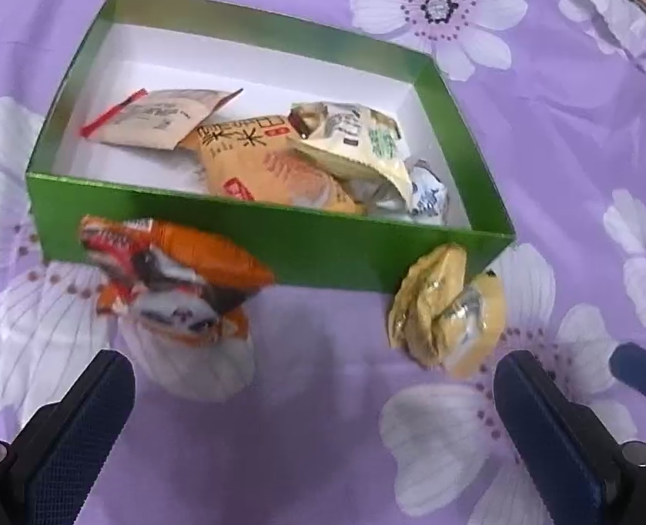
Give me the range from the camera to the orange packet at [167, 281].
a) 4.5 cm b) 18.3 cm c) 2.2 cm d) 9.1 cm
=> b) 18.3 cm
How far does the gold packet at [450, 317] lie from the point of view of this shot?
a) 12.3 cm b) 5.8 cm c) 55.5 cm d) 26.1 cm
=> d) 26.1 cm
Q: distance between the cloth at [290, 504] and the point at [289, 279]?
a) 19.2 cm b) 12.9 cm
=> b) 12.9 cm
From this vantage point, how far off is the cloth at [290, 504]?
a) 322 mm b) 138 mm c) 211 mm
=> c) 211 mm
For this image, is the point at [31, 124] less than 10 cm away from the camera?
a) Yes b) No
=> b) No
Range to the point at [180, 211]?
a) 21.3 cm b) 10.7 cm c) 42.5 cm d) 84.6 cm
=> a) 21.3 cm
